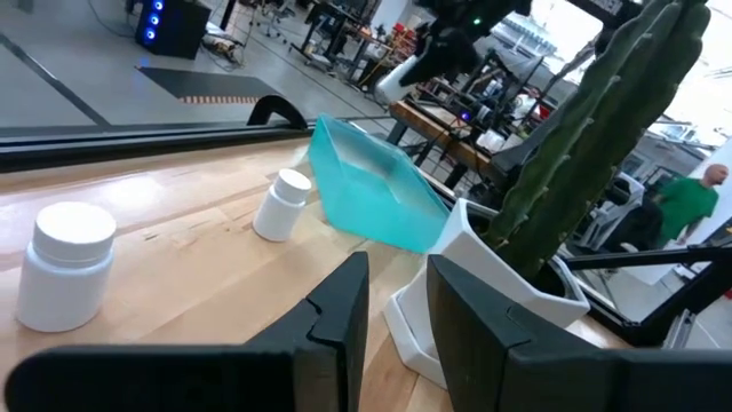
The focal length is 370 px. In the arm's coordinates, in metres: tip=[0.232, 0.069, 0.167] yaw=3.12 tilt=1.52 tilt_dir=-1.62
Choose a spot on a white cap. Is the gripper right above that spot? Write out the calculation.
White cap: pixel (74, 224)
Where the gripper would land: below the image
Gap right in the image ≈ -0.138 m
Gap up in the image ≈ 0.088 m
Image right, in the arm's axes = (cos(yaw), sin(yaw)) = (cos(3.12), sin(3.12)) = (-1.000, 0.022)
Image up, in the arm's axes = (-sin(yaw), cos(yaw)) = (-0.022, -1.000)
Move = gap right × image right + gap up × image up = -0.138 × (-1.000, 0.022) + 0.088 × (-0.022, -1.000) = (0.136, -0.091) m
Target = tip + move = (0.232, 0.069) + (0.136, -0.091) = (0.368, -0.022) m
Distance to move = √(0.136² + (-0.091)²) = 0.164 m
Lined up (within 0.02 m)? 0.164 ≥ 0.02, so no
